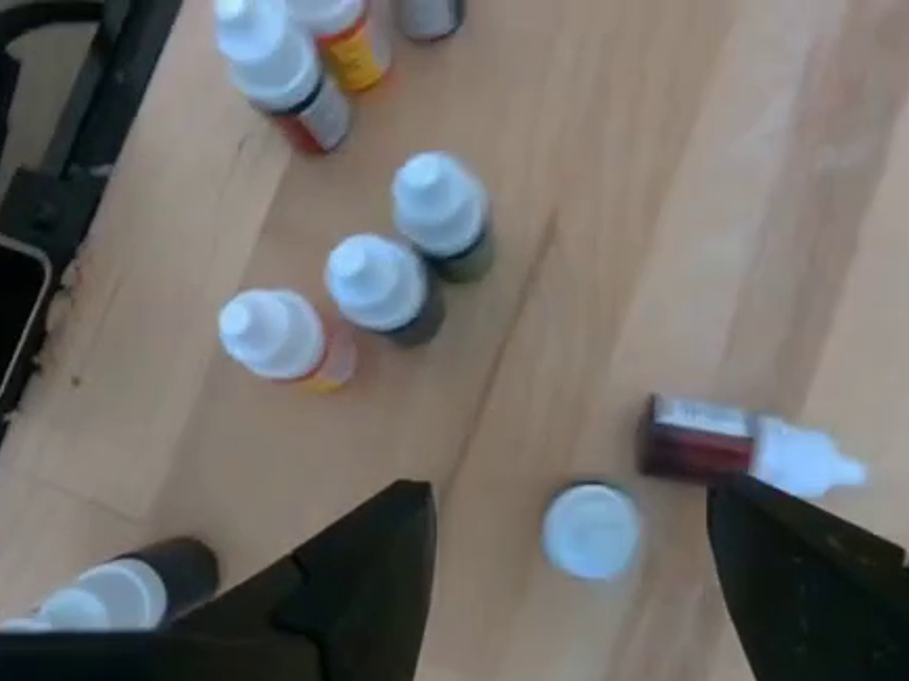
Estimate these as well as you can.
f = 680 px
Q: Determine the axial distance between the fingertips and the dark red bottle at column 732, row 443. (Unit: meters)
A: roughly 0.032 meters
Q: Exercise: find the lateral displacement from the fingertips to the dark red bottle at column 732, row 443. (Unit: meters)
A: 0.036 meters to the right
